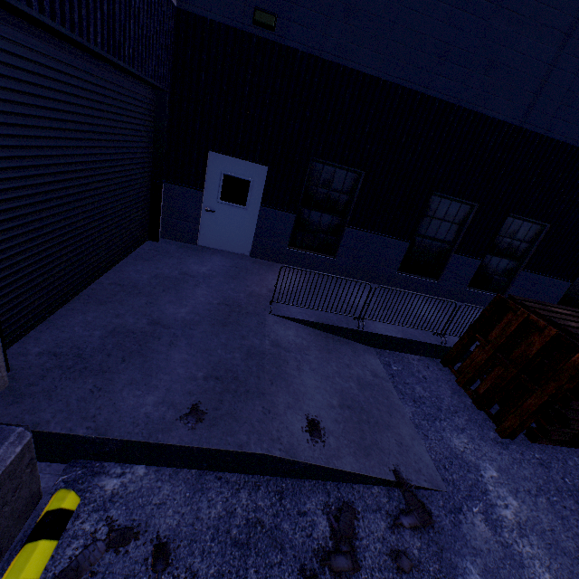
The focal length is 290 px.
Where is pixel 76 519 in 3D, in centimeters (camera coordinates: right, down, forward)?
(-189, 204, 256)

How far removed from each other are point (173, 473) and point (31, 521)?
116 centimetres

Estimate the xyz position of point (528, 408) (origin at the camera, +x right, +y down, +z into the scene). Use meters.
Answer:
(3.85, 1.91, 4.65)

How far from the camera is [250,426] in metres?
3.40

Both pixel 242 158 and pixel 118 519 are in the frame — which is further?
pixel 242 158

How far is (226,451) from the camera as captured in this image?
3.09m

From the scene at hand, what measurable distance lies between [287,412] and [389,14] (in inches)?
324

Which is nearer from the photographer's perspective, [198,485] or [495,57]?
[198,485]

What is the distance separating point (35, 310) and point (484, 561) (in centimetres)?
613

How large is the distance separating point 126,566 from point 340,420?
8.84ft

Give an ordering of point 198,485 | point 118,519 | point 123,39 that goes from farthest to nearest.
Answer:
point 123,39
point 198,485
point 118,519

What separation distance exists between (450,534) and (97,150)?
7.02 m

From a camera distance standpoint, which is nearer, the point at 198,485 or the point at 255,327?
the point at 198,485

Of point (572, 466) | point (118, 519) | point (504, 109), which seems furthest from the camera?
point (504, 109)

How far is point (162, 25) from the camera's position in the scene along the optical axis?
5.52 m

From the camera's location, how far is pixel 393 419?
4.55 metres

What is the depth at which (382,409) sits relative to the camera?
183 inches

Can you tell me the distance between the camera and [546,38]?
6.63 m

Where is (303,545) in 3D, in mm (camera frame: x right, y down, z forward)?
(136, 2493, 2814)

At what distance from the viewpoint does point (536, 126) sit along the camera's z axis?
7430mm

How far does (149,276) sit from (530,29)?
10.1 metres

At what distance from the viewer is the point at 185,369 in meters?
3.94

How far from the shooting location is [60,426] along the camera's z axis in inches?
113
